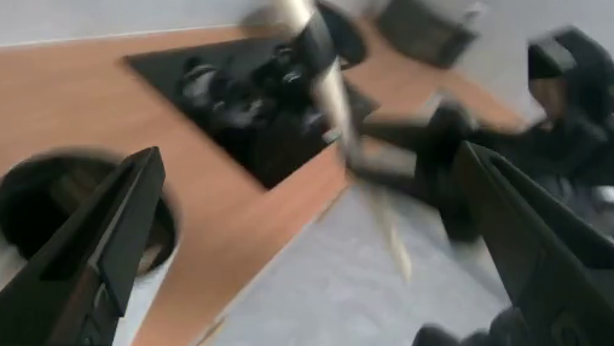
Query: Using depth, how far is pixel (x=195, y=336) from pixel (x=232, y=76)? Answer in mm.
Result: Just about 667mm.
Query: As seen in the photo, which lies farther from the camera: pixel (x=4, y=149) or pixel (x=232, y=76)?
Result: That's pixel (x=232, y=76).
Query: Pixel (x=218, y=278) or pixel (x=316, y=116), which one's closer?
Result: Pixel (x=218, y=278) is closer.
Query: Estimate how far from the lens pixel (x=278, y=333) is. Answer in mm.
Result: Estimated at 1427mm.
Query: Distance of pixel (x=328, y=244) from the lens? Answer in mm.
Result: Its depth is about 1861mm.
